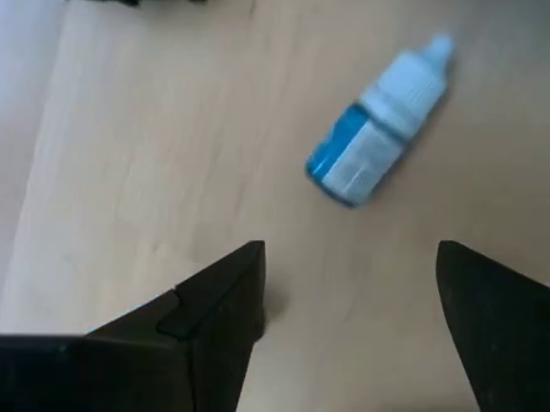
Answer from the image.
Length of the blue-labelled bottle at 377,126 (longest side)? (in mm)
Answer: Approx. 51 mm.
Estimate the distance from the camera to the blue-labelled bottle at 377,126. (in mm)
Answer: Approx. 99 mm.
How wide does the hand have to open to take the blue-labelled bottle at 377,126? (in mm)
Answer: Approx. 16 mm.
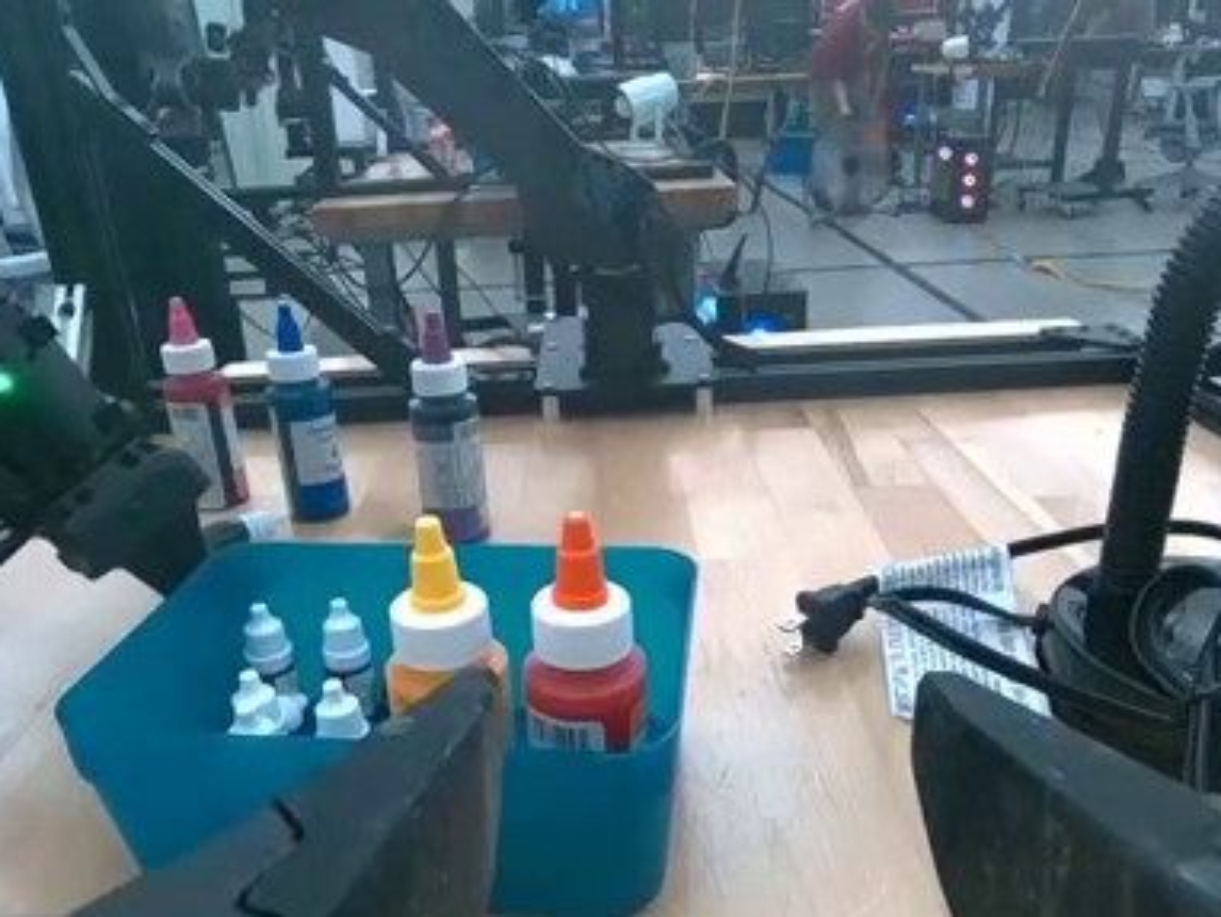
Estimate the distance from the camera to the orange-capped bottle at 439,621. (in mm)
Answer: Approx. 273 mm.
How wide does the hand have to open to take the red-capped bottle at 583,669? (in mm)
Answer: Approx. 25 mm.
